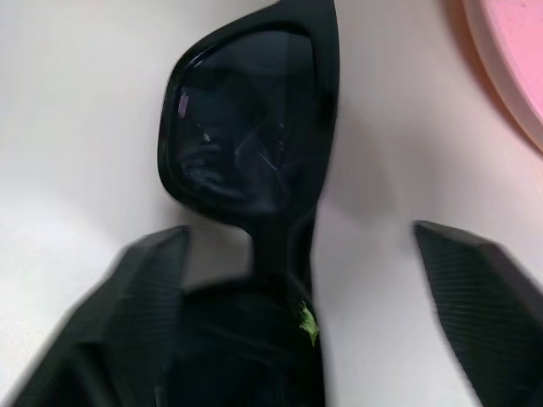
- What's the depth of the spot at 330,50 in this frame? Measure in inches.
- around 3.9 in
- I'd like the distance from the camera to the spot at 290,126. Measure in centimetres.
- around 10.0 cm
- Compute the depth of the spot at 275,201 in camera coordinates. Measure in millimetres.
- around 98 mm
